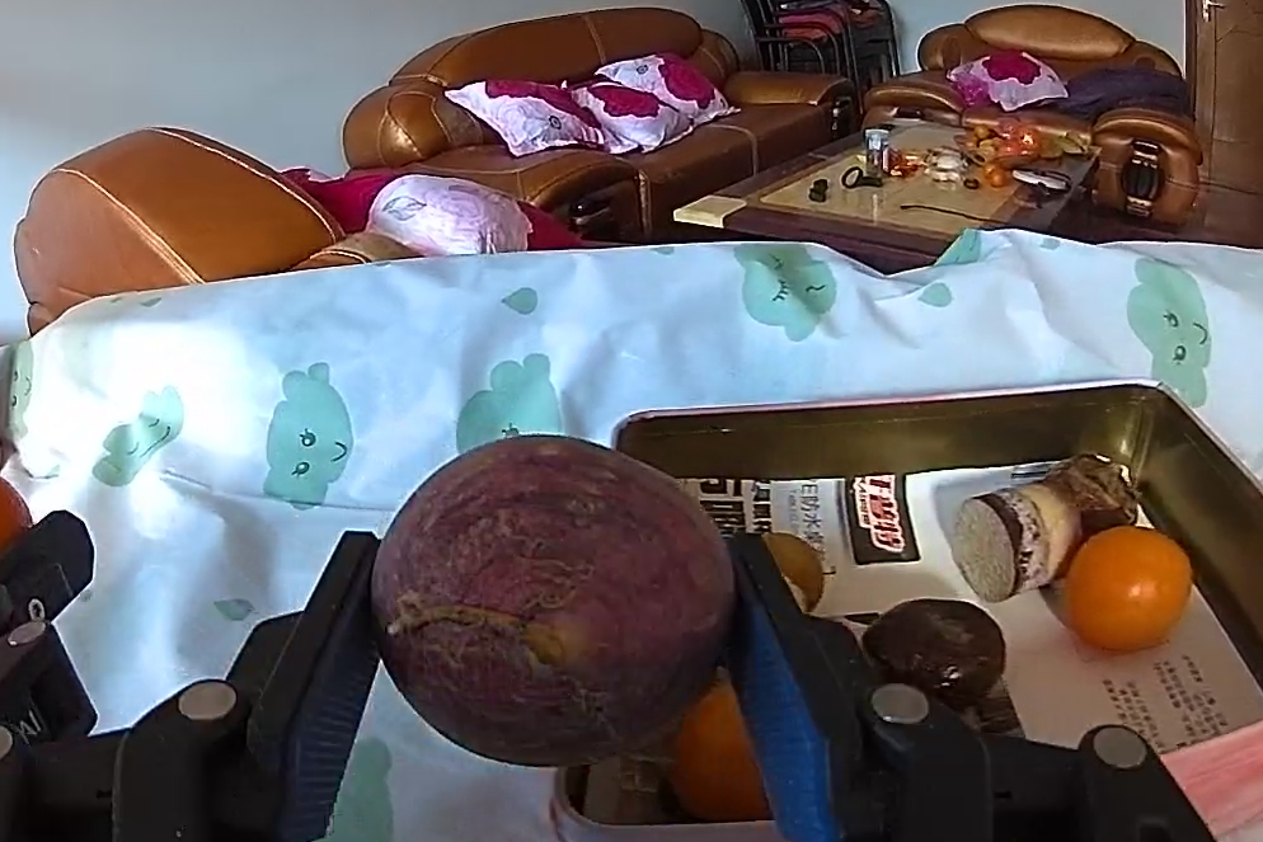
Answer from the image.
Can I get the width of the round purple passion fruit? 1.8 inches or so.
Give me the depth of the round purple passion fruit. About 3.5 inches from the camera.
